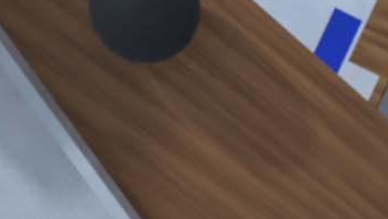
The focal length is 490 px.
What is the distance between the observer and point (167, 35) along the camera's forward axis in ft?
0.640

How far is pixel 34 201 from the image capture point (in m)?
0.243

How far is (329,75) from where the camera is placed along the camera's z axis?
24.0 cm

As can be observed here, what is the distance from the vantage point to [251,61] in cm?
23.8

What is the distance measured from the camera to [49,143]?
23.9 cm

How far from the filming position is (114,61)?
237 millimetres

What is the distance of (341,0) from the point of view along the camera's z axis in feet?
0.770
